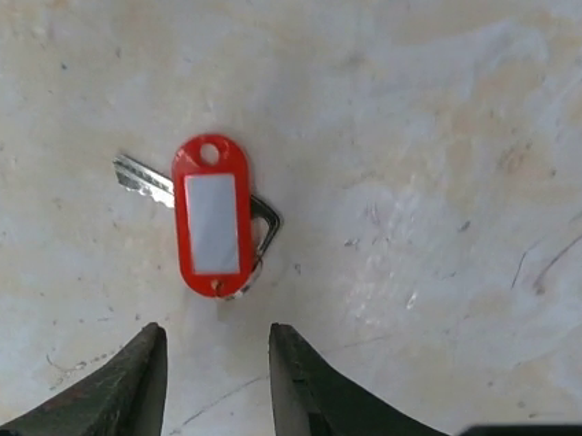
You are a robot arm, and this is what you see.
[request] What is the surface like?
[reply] Pale, stained and marbled-looking
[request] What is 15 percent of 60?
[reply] 15 percent of 60 is 9.
[request] Need depth of point x=61, y=100 from the camera.
[reply] 153 mm.
[request] Estimate the true distance between the red key seen at x=212, y=214 and point x=419, y=305.
[reply] 69 mm.
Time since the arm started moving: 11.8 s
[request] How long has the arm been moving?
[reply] 11.8 seconds
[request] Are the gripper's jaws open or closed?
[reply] Open
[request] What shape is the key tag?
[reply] The tag is a flat, elongated shape with rounded ends.
[request] camera to the red key seen at x=212, y=214 distance pls
[reply] 160 mm.
